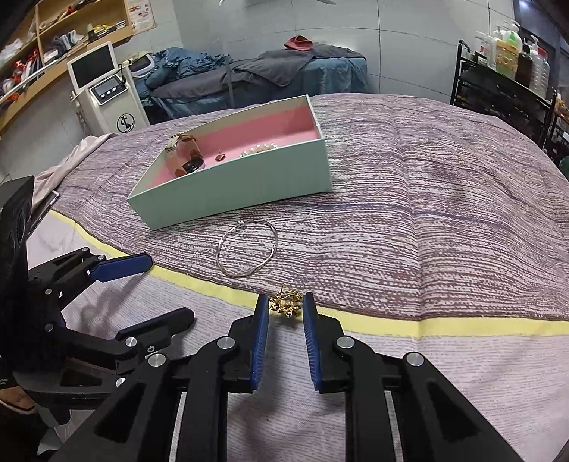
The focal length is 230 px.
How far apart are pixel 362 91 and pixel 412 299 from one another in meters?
1.083

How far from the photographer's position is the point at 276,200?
0.650ft

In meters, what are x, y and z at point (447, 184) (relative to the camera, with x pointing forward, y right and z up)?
(0.166, 0.147, 0.044)

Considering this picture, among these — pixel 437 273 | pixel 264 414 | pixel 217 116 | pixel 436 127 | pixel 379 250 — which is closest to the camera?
pixel 264 414

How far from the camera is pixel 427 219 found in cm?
14.5

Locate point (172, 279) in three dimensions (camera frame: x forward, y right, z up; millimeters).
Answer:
(167, -91, -39)

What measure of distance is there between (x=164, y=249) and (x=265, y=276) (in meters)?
0.112

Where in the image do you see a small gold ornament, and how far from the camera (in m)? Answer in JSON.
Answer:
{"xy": [286, 305], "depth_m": 0.124}

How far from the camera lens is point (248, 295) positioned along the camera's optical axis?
0.143 meters

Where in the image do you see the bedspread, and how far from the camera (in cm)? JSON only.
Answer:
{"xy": [437, 213], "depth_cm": 14.6}

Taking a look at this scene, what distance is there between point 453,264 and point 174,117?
174.4cm

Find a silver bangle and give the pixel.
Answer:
(246, 249)

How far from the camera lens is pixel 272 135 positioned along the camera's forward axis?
292mm

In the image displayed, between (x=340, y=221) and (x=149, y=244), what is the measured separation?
186 millimetres

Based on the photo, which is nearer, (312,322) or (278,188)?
(312,322)

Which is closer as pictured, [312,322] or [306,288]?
[312,322]

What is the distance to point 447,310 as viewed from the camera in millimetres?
96

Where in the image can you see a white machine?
(105, 90)

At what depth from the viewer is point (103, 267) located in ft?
0.461

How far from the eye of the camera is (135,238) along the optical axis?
0.223 metres

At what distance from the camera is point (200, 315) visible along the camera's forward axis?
13.9 cm
